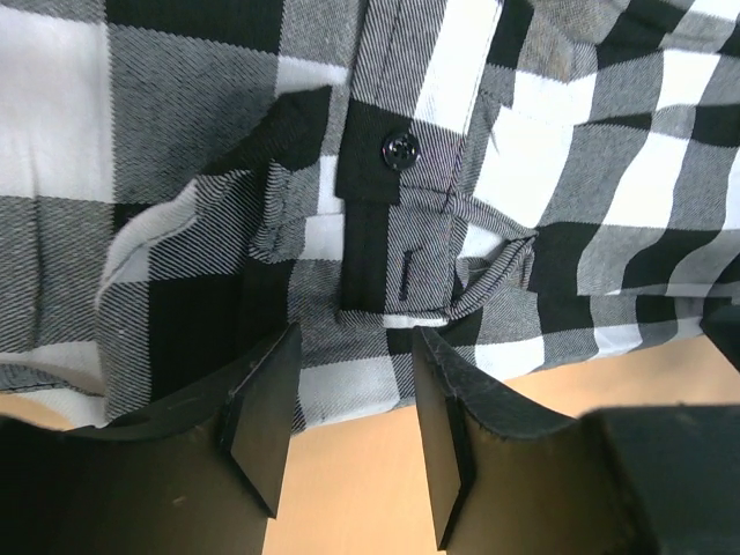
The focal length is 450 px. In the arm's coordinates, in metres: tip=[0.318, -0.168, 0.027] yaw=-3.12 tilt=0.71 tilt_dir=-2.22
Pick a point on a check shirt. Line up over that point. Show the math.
Check shirt: pixel (201, 197)
Going straight down, the gripper lands at: (341, 321)
Gap right in the picture ~ -0.042 m
Gap up in the picture ~ 0.048 m
Picture right, in the arm's axes = (cos(yaw), sin(yaw)) = (cos(-3.12), sin(-3.12)) = (-1.000, -0.022)
Picture up, in the arm's axes = (-sin(yaw), cos(yaw)) = (0.022, -1.000)
Move = gap right * picture right + gap up * picture up = -0.042 * (-1.000, -0.022) + 0.048 * (0.022, -1.000) = (0.043, -0.047) m
Target = tip + move = (0.318, -0.168) + (0.043, -0.047) = (0.361, -0.215) m
Distance to move = sqrt(0.043**2 + (-0.047)**2) = 0.064 m
Lined up already (within 0.02 m)? 0.064 >= 0.02, so no
